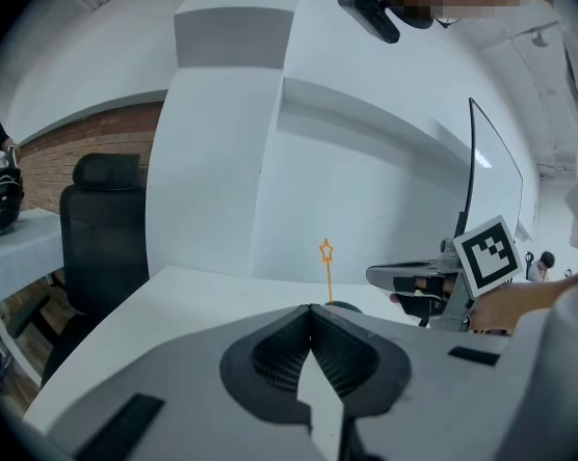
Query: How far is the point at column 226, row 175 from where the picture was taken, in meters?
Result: Somewhere near 0.449m.
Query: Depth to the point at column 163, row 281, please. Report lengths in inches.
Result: Depth: 15.3in.
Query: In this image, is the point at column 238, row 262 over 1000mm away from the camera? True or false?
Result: false
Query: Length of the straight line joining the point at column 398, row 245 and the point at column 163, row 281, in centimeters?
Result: The distance is about 104.6cm.
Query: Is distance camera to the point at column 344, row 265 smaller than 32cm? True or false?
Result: false
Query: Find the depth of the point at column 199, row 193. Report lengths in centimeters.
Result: 45.4cm.
